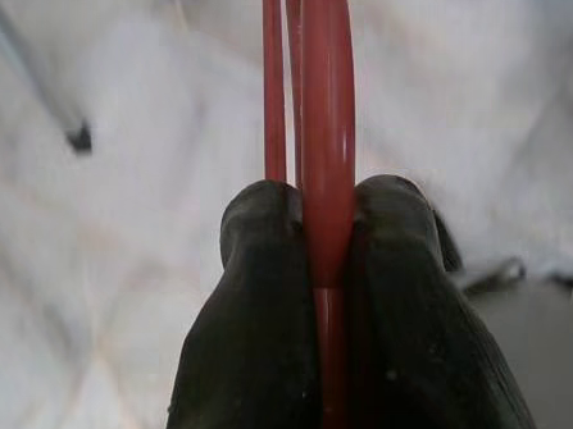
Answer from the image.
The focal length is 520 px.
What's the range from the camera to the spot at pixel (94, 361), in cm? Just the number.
69.3
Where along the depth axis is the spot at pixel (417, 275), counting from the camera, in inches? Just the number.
2.6
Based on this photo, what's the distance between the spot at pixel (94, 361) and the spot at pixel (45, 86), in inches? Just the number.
14.1
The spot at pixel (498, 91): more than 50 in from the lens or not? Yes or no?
no
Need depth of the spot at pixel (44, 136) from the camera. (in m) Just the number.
0.680
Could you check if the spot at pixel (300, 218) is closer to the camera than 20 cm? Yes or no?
yes
